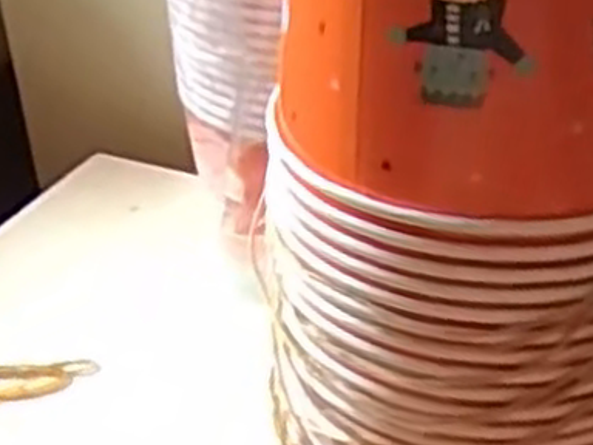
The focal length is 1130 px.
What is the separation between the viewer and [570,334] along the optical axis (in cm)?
36.2

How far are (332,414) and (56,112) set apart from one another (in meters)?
0.693

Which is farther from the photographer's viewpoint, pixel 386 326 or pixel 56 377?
pixel 56 377

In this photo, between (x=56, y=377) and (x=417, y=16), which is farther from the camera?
(x=56, y=377)

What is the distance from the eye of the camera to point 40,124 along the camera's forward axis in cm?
104.5

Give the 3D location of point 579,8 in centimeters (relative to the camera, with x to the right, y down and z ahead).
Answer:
(8.4, -6.3, 33.1)

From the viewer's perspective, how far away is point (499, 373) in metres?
0.370

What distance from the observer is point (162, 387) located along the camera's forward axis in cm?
67.7

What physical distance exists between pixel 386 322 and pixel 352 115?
7.4 cm

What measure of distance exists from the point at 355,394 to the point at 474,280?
0.225ft

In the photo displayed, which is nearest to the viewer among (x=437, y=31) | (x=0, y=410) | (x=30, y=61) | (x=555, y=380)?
(x=437, y=31)

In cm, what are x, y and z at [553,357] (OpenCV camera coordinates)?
(8.3, 4.4, 36.5)

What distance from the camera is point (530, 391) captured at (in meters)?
0.371

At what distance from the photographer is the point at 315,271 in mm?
398

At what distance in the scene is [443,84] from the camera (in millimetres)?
333

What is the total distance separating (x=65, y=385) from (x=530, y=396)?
1.194 ft

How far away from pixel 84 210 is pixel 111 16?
288 mm

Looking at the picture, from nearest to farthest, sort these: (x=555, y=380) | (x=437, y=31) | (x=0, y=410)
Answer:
(x=437, y=31) < (x=555, y=380) < (x=0, y=410)

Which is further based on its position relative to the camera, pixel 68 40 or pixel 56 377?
pixel 68 40

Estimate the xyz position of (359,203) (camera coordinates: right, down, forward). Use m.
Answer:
(0.020, -0.006, 0.365)

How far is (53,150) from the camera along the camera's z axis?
1.058 meters

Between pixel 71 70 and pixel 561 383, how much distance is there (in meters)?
0.764

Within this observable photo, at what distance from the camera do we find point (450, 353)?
1.228 ft
